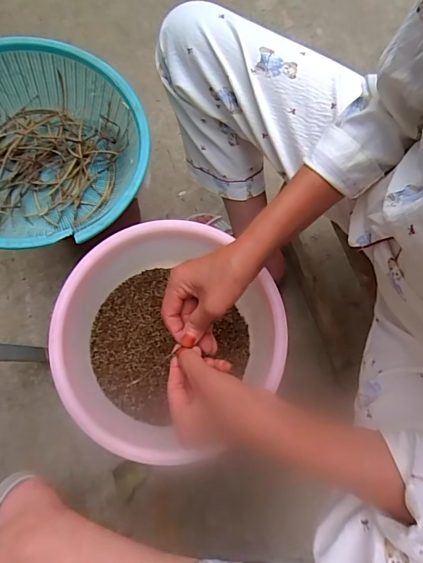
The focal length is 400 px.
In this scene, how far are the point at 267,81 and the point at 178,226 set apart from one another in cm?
22.0

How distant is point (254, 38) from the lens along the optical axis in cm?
48.9

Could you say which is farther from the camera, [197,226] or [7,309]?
[7,309]

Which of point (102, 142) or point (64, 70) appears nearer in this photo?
point (64, 70)

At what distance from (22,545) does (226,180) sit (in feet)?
1.783

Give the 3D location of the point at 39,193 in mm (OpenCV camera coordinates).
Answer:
(-274, -143, 624)

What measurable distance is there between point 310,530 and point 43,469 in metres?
0.495

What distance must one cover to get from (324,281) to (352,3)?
0.787 m

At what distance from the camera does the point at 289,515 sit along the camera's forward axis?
2.583 feet

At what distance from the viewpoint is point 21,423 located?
2.576 feet

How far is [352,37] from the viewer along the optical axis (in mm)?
955

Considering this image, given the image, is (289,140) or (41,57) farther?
(41,57)

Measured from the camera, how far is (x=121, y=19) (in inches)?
37.30

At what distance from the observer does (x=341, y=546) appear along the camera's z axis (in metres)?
0.357

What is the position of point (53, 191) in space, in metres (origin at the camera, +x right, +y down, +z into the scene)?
(-0.254, -0.147, 0.630)

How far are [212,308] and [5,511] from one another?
375 millimetres

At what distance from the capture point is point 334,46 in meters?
0.966

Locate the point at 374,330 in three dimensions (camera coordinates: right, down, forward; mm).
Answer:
(200, 57, 505)

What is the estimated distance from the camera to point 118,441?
0.472 metres

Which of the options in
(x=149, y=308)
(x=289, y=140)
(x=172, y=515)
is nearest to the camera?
(x=289, y=140)

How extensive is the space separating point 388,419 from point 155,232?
33.6 cm

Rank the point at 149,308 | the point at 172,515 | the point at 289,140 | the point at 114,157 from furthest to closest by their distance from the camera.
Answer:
the point at 172,515 → the point at 114,157 → the point at 149,308 → the point at 289,140

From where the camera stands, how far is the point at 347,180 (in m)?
0.405
